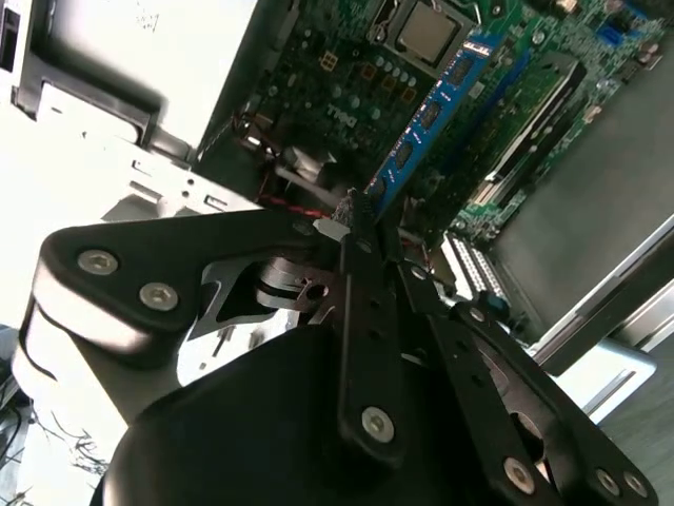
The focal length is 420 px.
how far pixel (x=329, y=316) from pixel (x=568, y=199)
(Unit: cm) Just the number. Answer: 30.1
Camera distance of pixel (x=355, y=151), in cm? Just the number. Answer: 35.4
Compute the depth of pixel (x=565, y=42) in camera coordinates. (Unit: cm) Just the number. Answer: 30.9
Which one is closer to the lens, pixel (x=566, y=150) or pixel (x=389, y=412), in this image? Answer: pixel (x=389, y=412)
